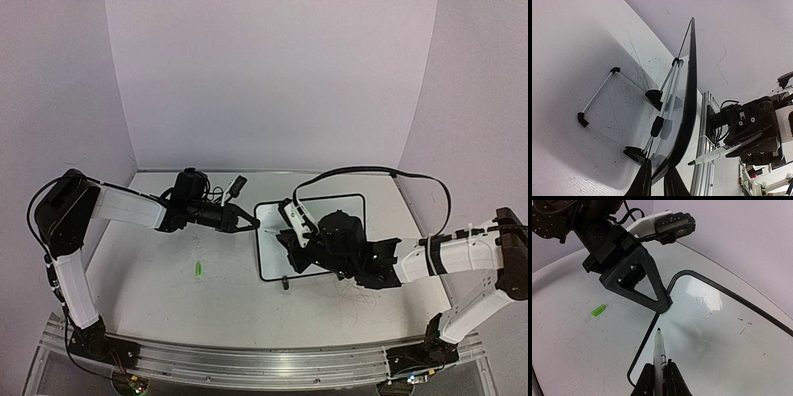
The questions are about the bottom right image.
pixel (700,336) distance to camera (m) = 0.155
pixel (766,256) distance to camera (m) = 0.401
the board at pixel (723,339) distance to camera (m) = 0.142
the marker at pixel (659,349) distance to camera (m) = 0.107
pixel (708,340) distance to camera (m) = 0.152
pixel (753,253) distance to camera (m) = 0.437
